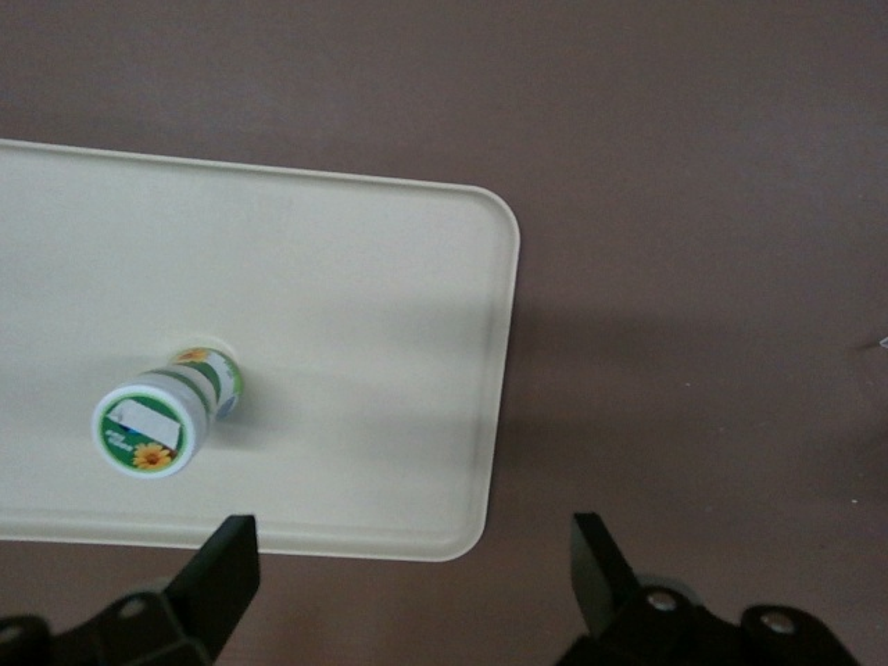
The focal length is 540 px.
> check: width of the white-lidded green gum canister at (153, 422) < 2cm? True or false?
false
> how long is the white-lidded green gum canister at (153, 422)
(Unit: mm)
Maybe 93mm.
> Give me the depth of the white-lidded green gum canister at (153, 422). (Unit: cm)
It's 28.0cm away.
